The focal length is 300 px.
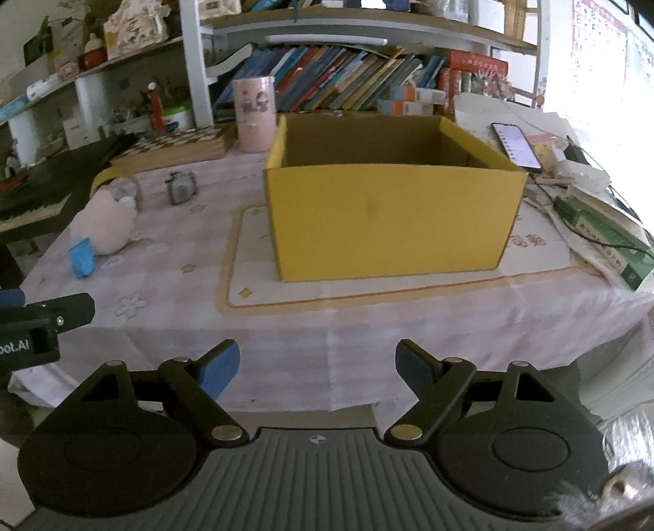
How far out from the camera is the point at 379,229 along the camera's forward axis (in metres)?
0.256

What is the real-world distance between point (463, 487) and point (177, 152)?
67.9cm

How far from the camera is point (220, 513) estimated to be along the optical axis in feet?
0.110

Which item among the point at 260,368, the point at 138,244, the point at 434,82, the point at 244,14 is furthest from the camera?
the point at 434,82

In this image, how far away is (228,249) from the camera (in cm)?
34.1

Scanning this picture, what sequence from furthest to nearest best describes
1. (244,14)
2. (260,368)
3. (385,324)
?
1. (244,14)
2. (260,368)
3. (385,324)

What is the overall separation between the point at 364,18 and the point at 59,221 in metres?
0.843

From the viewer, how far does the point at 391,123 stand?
15.17 inches

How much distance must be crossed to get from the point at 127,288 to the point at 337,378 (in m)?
0.251

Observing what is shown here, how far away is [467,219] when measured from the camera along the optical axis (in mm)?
251

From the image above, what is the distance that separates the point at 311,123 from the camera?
38.4 cm

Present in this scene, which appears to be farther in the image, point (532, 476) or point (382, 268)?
point (382, 268)

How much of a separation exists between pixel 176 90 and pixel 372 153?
738 mm

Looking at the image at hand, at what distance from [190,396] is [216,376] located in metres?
0.036

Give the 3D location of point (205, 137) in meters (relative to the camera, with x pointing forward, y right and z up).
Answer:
(0.574, -0.233, 0.282)

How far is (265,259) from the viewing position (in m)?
0.324

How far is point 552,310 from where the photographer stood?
10.54 inches

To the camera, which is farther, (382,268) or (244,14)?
(244,14)

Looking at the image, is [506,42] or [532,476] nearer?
[532,476]

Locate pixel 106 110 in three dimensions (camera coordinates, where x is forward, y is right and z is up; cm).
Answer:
(73.6, -69.4, 53.6)

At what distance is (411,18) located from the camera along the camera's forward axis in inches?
20.86

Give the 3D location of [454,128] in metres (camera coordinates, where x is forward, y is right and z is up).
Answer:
(0.345, 0.185, 0.190)

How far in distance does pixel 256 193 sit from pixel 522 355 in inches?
17.48
